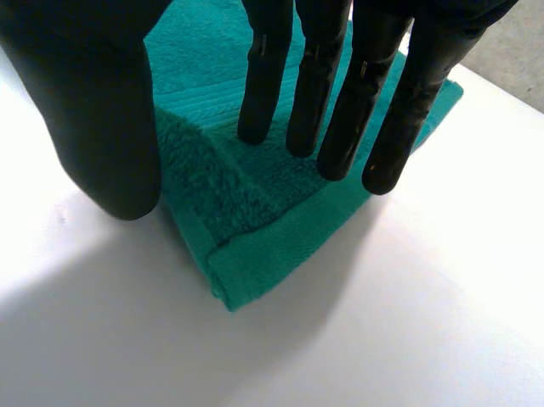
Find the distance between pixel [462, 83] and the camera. 47.0 cm
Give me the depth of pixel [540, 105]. 52.6 cm
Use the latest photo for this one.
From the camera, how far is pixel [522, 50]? 51.3 cm
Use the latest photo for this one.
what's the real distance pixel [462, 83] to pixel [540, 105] 16.7 cm
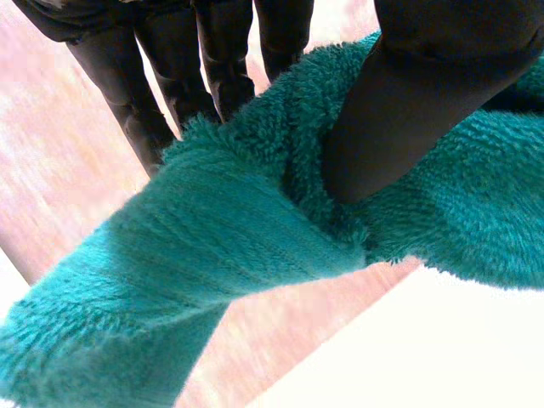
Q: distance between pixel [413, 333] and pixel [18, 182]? 76.0 cm
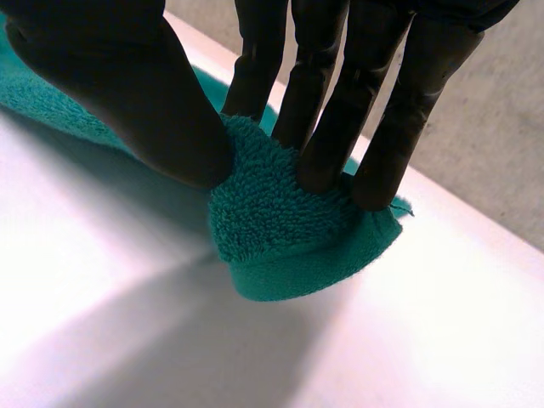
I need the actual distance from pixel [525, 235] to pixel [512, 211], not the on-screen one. 4.3 cm
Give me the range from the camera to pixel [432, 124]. 58.9 cm
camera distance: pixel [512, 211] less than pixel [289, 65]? Yes
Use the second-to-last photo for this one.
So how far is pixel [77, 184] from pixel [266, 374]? 53.1 cm
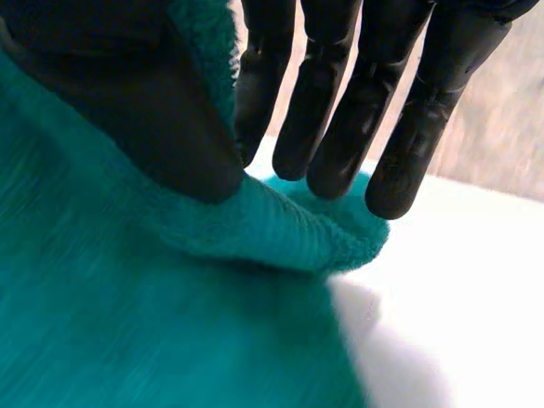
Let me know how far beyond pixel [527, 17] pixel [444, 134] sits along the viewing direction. 9.0 cm
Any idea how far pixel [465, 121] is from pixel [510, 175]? 9.6 cm
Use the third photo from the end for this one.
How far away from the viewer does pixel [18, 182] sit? 62.3 cm
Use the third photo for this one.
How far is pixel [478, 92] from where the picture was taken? 54.3 cm
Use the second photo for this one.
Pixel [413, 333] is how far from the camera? 54.7 cm
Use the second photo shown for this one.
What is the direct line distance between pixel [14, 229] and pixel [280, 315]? 53.9 cm
